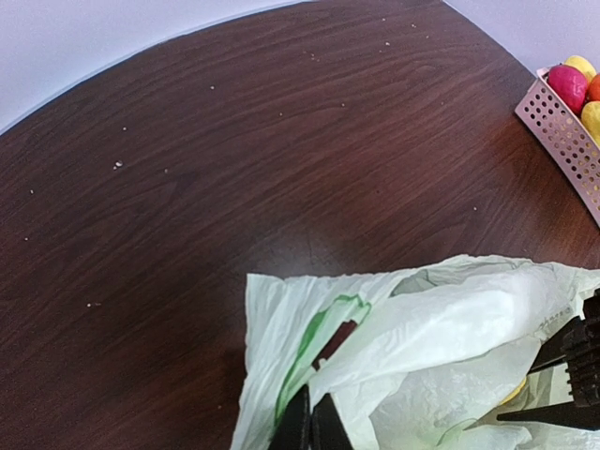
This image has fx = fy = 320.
what is distance of point (103, 364) to the camera 20.5 centimeters.
what is distance of point (464, 49) to the camera 46.4 centimeters.
what is distance of point (473, 232) to the camera 30.5 centimeters.
what is distance of point (277, 239) to the camera 27.0 centimeters.
what is distance of point (509, 65) to the camera 48.1 centimeters.
